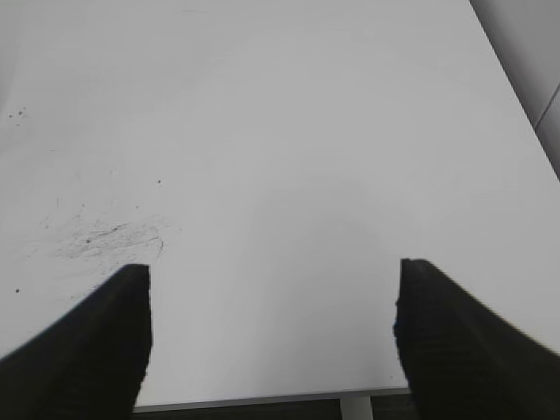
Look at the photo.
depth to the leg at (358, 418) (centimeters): 97.3
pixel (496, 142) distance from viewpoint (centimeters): 44.5
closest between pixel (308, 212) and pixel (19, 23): pixel (308, 212)
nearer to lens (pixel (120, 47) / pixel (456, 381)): pixel (456, 381)
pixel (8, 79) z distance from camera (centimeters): 51.1
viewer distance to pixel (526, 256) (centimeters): 38.3
